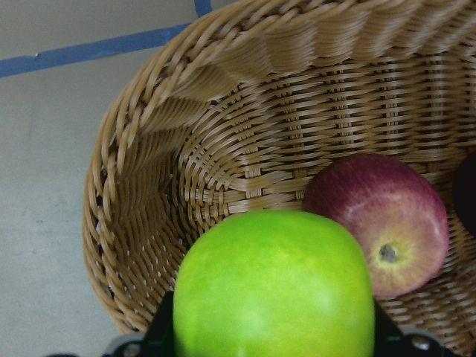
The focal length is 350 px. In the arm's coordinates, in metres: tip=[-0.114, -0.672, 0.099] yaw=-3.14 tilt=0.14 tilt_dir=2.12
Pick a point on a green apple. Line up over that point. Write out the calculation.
Green apple: pixel (273, 282)
Where the gripper would land: (246, 229)
Error right in the image ≈ -0.003 m
Error up in the image ≈ 0.031 m (measured in the arm's xy plane; from this camera angle, the point appears below the landing spot)
Image right, in the arm's axes = (cos(yaw), sin(yaw)) = (cos(-3.14), sin(-3.14)) = (-1.000, -0.002)
Image up, in the arm's axes = (-sin(yaw), cos(yaw)) = (0.002, -1.000)
Move = error right × image right + error up × image up = -0.003 × (-1.000, -0.002) + 0.031 × (0.002, -1.000) = (0.003, -0.031) m
Target = tip + move = (-0.114, -0.672) + (0.003, -0.031) = (-0.111, -0.703) m
Length of the move = √(0.003² + (-0.031)²) = 0.031 m
Lined up already (within 0.02 m)? 0.031 ≥ 0.02, so no
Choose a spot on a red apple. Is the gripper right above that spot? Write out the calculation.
Red apple: pixel (390, 208)
Where the gripper would land: (246, 229)
Error right in the image ≈ 0.066 m
Error up in the image ≈ 0.037 m
Image right, in the arm's axes = (cos(yaw), sin(yaw)) = (cos(-3.14), sin(-3.14)) = (-1.000, -0.002)
Image up, in the arm's axes = (-sin(yaw), cos(yaw)) = (0.002, -1.000)
Move = error right × image right + error up × image up = 0.066 × (-1.000, -0.002) + 0.037 × (0.002, -1.000) = (-0.066, -0.037) m
Target = tip + move = (-0.114, -0.672) + (-0.066, -0.037) = (-0.180, -0.709) m
Length of the move = √((-0.066)² + (-0.037)²) = 0.076 m
Lined up (within 0.02 m)? 0.076 ≥ 0.02, so no
